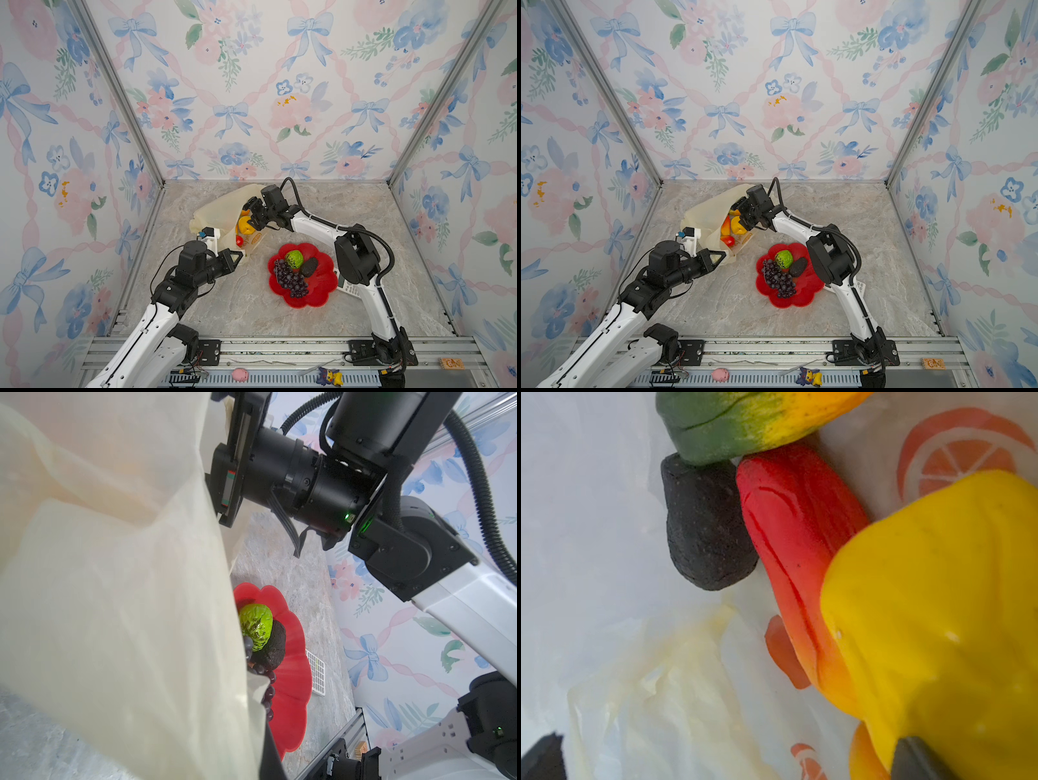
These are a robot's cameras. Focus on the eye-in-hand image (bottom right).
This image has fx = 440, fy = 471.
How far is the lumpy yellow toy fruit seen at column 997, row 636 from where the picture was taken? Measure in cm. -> 9.8 cm, roughly.
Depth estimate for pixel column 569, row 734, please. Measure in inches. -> That's 13.2 in.
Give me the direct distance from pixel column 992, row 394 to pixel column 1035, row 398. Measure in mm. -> The distance is about 12 mm.
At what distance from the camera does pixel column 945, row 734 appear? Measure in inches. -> 4.0 in from the camera.
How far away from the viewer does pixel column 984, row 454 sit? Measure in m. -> Depth: 0.139 m.
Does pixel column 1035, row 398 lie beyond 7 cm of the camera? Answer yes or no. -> yes
